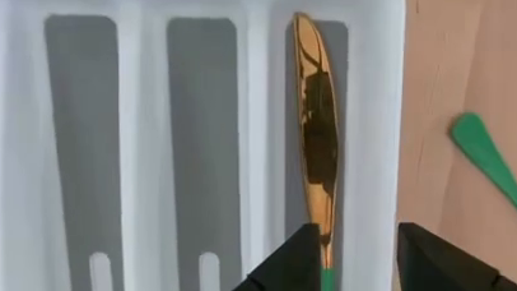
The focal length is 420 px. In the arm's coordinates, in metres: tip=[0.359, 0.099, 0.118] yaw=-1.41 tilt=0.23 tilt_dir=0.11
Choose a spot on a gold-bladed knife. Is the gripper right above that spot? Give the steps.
Gold-bladed knife: pixel (317, 102)
Going straight down, the gripper lands at: (338, 184)
Error right in the picture ~ -0.011 m
Error up in the picture ~ 0.043 m
Picture right, in the arm's axes = (cos(yaw), sin(yaw)) = (cos(-1.41), sin(-1.41)) = (0.160, -0.987)
Picture up, in the arm's axes = (-sin(yaw), cos(yaw)) = (0.987, 0.160)
Move = error right * picture right + error up * picture up = -0.011 * (0.160, -0.987) + 0.043 * (0.987, 0.160) = (0.041, 0.018) m
Target = tip + move = (0.359, 0.099) + (0.041, 0.018) = (0.400, 0.117) m
Length of the move = sqrt(0.041**2 + 0.018**2) = 0.045 m
Lined up (within 0.02 m)? 0.045 >= 0.02, so no
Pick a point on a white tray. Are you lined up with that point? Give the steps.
White tray: pixel (383, 102)
Going straight down, the gripper lands at: (338, 184)
Error right in the picture ~ 0.018 m
Error up in the picture ~ 0.042 m
Picture right, in the arm's axes = (cos(yaw), sin(yaw)) = (cos(-1.41), sin(-1.41)) = (0.160, -0.987)
Picture up, in the arm's axes = (-sin(yaw), cos(yaw)) = (0.987, 0.160)
Move = error right * picture right + error up * picture up = 0.018 * (0.160, -0.987) + 0.042 * (0.987, 0.160) = (0.044, -0.011) m
Target = tip + move = (0.359, 0.099) + (0.044, -0.011) = (0.403, 0.088) m
Length of the move = sqrt(0.044**2 + (-0.011)**2) = 0.045 m
Lined up (within 0.02 m)? 0.045 >= 0.02, so no
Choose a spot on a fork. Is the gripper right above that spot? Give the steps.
Fork: pixel (511, 185)
Going straight down, the gripper lands at: (338, 184)
Error right in the picture ~ 0.100 m
Error up in the picture ~ -0.002 m
Picture right, in the arm's axes = (cos(yaw), sin(yaw)) = (cos(-1.41), sin(-1.41)) = (0.160, -0.987)
Picture up, in the arm's axes = (-sin(yaw), cos(yaw)) = (0.987, 0.160)
Move = error right * picture right + error up * picture up = 0.100 * (0.160, -0.987) + (-0.002) * (0.987, 0.160) = (0.014, -0.099) m
Target = tip + move = (0.359, 0.099) + (0.014, -0.099) = (0.373, 0.000) m
Length of the move = sqrt(0.014**2 + (-0.099)**2) = 0.100 m
Lined up (within 0.02 m)? 0.100 >= 0.02, so no
